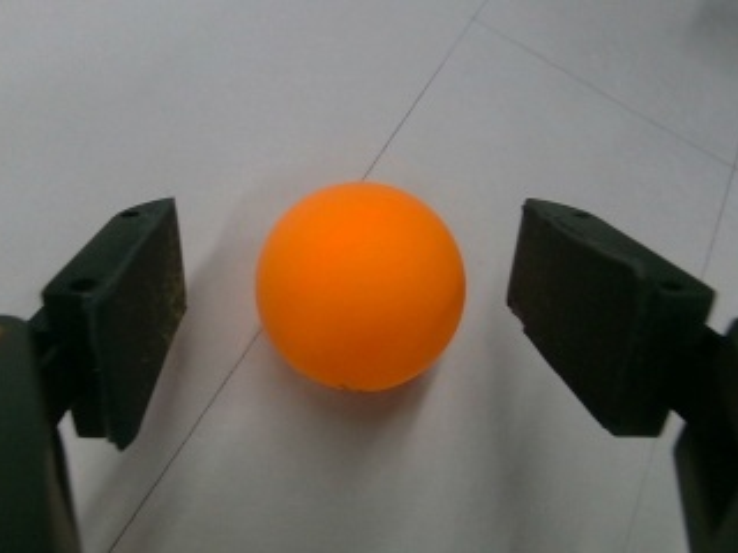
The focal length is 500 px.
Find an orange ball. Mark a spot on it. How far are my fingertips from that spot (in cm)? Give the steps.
Where the fingertips would meet: at (337, 255), depth ≈ 10.8 cm
Orange ball: at (360, 273), depth ≈ 8.1 cm
Forward = object depth - fingertip depth = 8.1 - 10.8 = -2.7 cm
Right of the fingertips ≈ 0.3 cm
Down from the fingertips ≈ 0.4 cm
Total distance = sqrt(forward^2 + right^2 + down^2) = sqrt((-2.7)^2 + 0.3^2 + 0.4^2) = 2.7 cm
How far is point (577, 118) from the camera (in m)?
0.150
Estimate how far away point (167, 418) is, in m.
0.102
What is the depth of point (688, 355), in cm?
6.9
